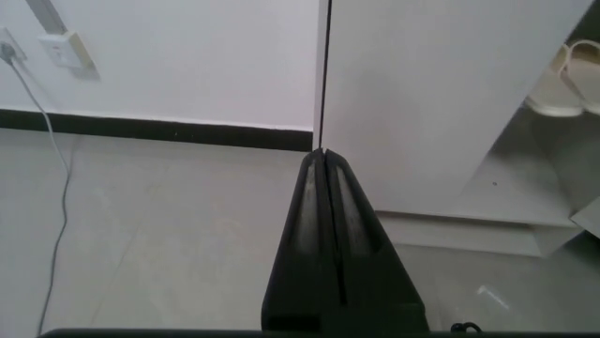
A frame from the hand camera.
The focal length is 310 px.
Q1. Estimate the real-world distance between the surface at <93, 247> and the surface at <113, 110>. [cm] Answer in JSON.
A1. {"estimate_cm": 32}

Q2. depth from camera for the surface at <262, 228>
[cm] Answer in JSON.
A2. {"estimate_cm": 64}

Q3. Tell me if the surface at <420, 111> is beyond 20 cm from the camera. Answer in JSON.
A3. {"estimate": true}

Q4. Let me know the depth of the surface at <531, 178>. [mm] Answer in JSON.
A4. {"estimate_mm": 555}

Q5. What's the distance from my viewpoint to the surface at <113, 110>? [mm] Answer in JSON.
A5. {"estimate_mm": 719}

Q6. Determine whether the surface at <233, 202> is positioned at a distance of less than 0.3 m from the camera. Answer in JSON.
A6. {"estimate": false}

